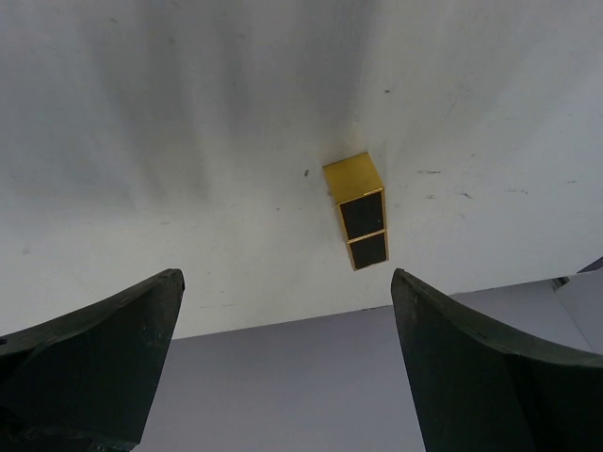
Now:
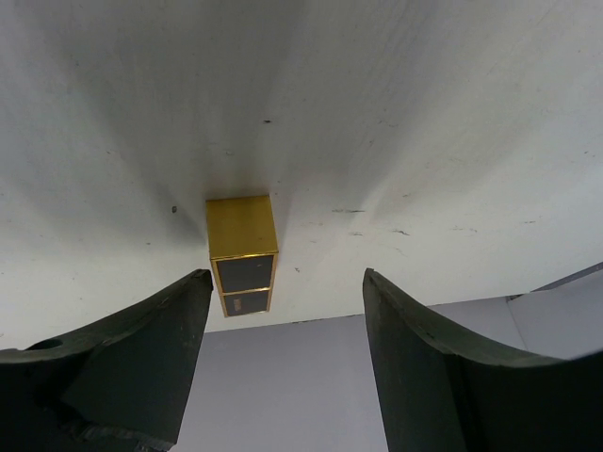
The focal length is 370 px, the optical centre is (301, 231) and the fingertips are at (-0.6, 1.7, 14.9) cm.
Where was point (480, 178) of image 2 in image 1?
[532, 135]
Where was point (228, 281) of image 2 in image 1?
[351, 225]
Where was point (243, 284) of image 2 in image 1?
[363, 228]
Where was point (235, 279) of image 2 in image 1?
[356, 223]
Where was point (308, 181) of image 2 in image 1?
[404, 143]
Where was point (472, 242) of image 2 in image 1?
[522, 206]
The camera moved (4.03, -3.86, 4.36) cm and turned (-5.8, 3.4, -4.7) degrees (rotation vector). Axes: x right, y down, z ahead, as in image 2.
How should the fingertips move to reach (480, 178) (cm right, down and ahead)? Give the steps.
Same point in image 1: (532, 135)
Lens distortion: small
With the camera's turn undone = (532, 135) rotated by (5.8, -3.4, 4.7) degrees = (517, 117)
Disparity in y = 117 - 178 = -61 px
Pixels from centre = 117 - 231 = -114 px
Depth = (focal length * move down - pixels from centre * move ahead) / disparity = (370 * (-3.86) - (-114) * 4.36) / (-61) = (-1428.2 - (-497.04)) / (-61) = -931.16 / (-61) = 15.3 cm
Right of the camera = (x - centre x) * depth / focal length = (480 - 301) * 15.3 / 370 = 7.4 cm
Down from the camera = (y - centre y) * depth / focal length = (178 - 231) * 15.3 / 370 = -2.2 cm
Offset = (right, down, depth) - fingertips = (7.4, -2.2, 15.3) - (-0.6, 1.7, 14.9) = (8.0, -3.9, 0.4) cm
Between the fingers? no
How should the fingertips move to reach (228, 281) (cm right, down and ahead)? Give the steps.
Same point in image 1: (351, 225)
Lens distortion: small
With the camera's turn undone = (351, 225) rotated by (5.8, -3.4, 4.7) degrees = (331, 191)
Disparity in x = 331 - 228 = 103 px
Pixels from centre = 331 - 301 = 30 px
Depth = (focal length * move right - pixels from centre * move ahead) / disparity = (370 * 4.03 - 30 * 4.36) / 103 = (1491.1 - 130.8) / 103 = 1360.3 / 103 = 13.2 cm
Right of the camera = (x - centre x) * depth / focal length = (228 - 301) * 13.2 / 370 = -2.6 cm
Down from the camera = (y - centre y) * depth / focal length = (281 - 231) * 13.2 / 370 = 1.8 cm
Offset = (right, down, depth) - fingertips = (-2.6, 1.8, 13.2) - (-0.6, 1.7, 14.9) = (-2.0, 0.1, -1.7) cm
Between the fingers? maybe
